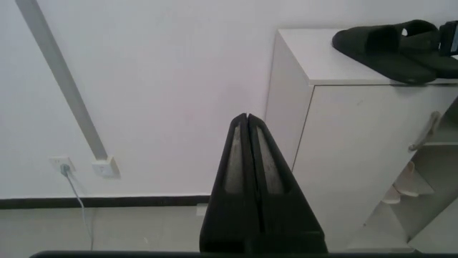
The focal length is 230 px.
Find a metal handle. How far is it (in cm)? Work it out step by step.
Pixel: (434, 119)
Edge pixels: (415, 149), (439, 113)
Apparent span = √((439 − 415)² + (149 − 113)²) = 43 px
Real span ≈ 7.5 cm
Distance = focal length × real span ÷ apparent span = 230 × 7.5 ÷ 43 = 40.1 cm
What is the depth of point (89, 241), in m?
0.83
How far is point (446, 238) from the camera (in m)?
0.61
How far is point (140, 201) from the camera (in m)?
0.89
